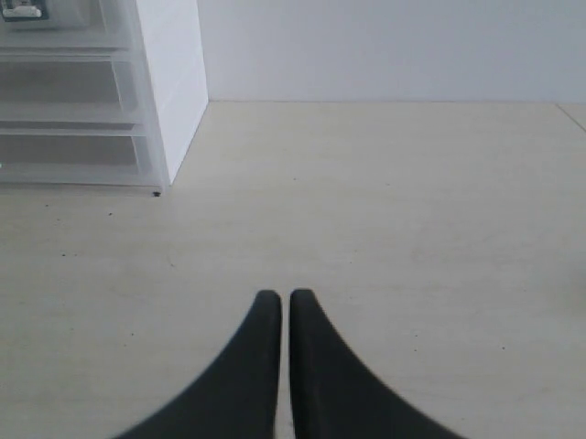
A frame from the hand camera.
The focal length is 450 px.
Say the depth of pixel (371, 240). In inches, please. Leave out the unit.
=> 16.4
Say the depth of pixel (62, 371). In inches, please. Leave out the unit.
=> 12.0
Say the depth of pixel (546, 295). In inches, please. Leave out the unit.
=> 14.2
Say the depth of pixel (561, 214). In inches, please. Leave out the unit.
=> 17.6
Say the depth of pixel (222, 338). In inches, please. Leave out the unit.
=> 12.9
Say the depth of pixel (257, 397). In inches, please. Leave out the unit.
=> 2.7
